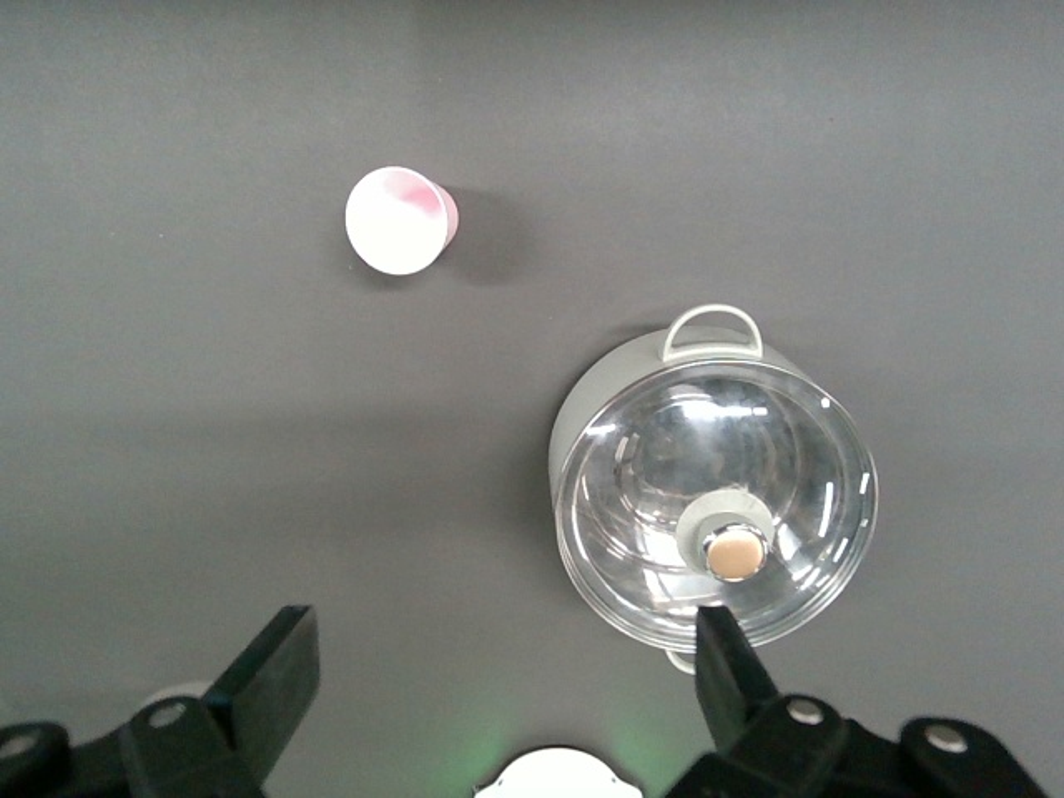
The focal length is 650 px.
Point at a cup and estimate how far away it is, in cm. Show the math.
Position in the image: (401, 215)
Edge pixels: (360, 181), (437, 257)
Apparent size = √((437 − 360)² + (257 − 181)²) = 108 px
Actual size ≈ 7.6 cm
Distance = focal length × actual size ÷ apparent size = 650 × 7.6 ÷ 108 = 45.7 cm
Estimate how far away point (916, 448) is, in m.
0.598
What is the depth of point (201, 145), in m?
0.529
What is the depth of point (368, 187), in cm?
45.9
